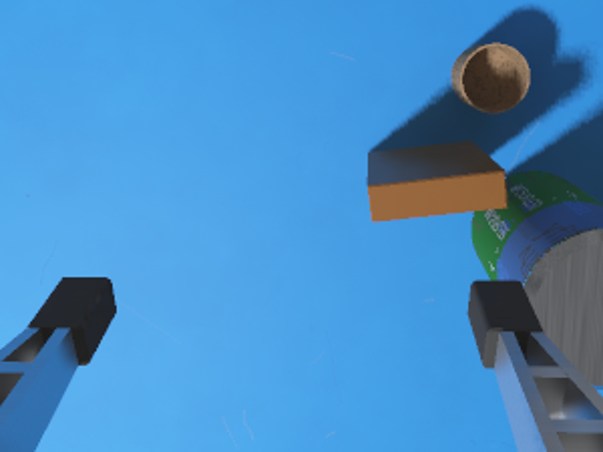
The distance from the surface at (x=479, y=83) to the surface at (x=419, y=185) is 97mm.
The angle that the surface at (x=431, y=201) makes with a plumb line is 90°.
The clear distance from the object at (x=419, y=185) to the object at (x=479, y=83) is 18mm.
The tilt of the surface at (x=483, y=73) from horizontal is 0°.
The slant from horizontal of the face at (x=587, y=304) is 0°.
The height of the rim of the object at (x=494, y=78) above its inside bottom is 26mm.
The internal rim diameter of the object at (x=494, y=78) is 31mm.
